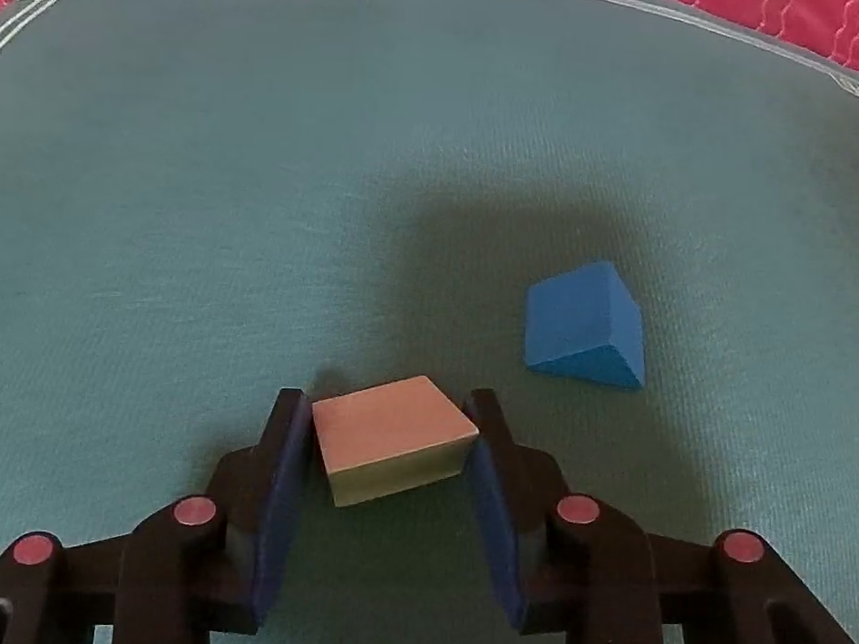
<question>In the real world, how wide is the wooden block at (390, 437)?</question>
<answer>I'd put it at 0.031 m.</answer>
